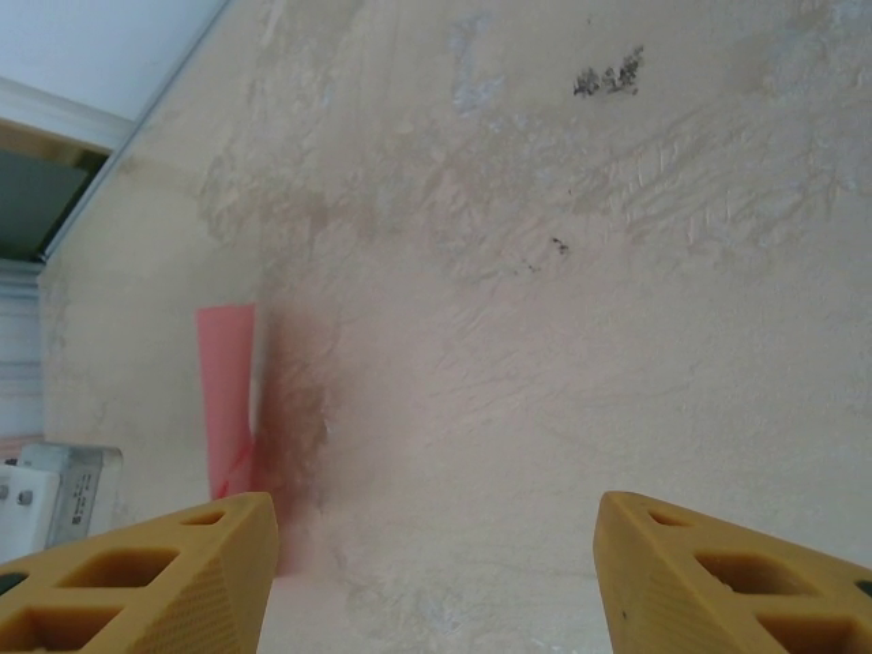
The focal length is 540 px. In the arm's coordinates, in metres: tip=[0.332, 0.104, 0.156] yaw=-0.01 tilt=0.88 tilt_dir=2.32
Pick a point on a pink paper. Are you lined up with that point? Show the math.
Pink paper: pixel (225, 327)
Where the gripper would land, going straight down: (680, 449)
Gap right in the image ~ -0.267 m
Gap up in the image ~ 0.063 m
Image right, in the arm's axes = (cos(yaw), sin(yaw)) = (cos(-0.01), sin(-0.01)) = (1.000, -0.010)
Image up, in the arm's axes = (-sin(yaw), cos(yaw)) = (0.010, 1.000)
Move = gap right * image right + gap up * image up = -0.267 * (1.000, -0.010) + 0.063 * (0.010, 1.000) = (-0.266, 0.066) m
Target = tip + move = (0.332, 0.104) + (-0.266, 0.066) = (0.066, 0.170) m
Distance to move = sqrt((-0.266)**2 + 0.066**2) = 0.274 m
Lined up (within 0.02 m)? 0.274 >= 0.02, so no
